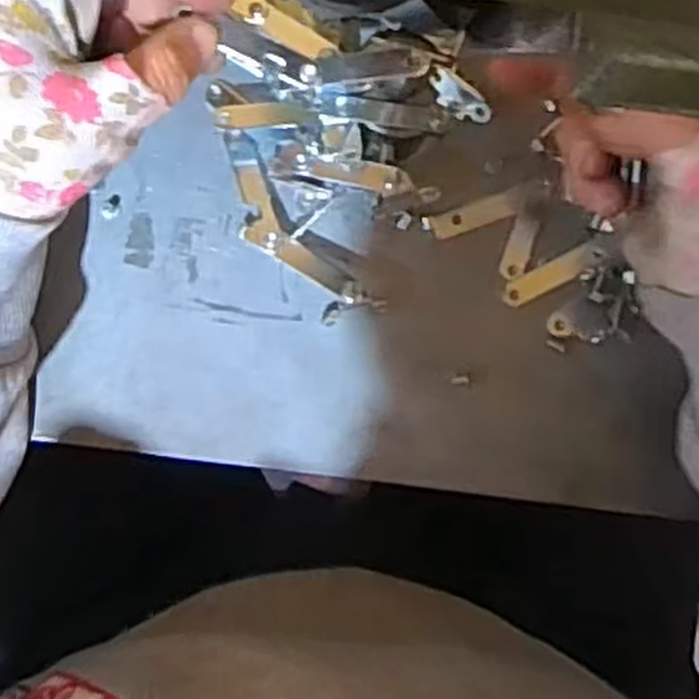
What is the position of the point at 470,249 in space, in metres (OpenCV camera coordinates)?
(0.048, -0.040, 0.365)

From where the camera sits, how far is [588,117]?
30.8 centimetres

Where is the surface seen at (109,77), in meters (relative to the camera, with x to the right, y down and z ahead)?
(-0.072, -0.081, 0.263)

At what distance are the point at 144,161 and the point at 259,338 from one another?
8.4 centimetres

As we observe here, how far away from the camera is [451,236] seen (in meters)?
0.364

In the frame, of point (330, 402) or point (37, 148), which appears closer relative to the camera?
point (37, 148)

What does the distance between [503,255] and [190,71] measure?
0.148 metres

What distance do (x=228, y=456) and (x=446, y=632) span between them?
0.362 ft

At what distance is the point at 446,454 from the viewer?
1.201 ft

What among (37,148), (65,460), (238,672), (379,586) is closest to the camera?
(37,148)

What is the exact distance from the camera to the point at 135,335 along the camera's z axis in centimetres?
35.6

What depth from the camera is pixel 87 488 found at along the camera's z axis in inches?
21.22

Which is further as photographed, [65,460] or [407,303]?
[65,460]

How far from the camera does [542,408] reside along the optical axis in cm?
36.8

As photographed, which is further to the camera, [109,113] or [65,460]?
[65,460]

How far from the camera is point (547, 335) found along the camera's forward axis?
0.368 m

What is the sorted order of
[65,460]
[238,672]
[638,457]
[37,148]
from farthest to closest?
[65,460] → [638,457] → [238,672] → [37,148]

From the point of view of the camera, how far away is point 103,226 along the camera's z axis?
1.158 ft

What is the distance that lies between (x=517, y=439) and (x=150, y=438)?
5.59 inches

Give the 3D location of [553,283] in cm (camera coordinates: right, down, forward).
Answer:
(8.0, -2.7, 36.6)

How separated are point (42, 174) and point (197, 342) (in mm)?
112

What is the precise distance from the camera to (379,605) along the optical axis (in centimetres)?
40.1

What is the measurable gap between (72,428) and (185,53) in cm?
15.6
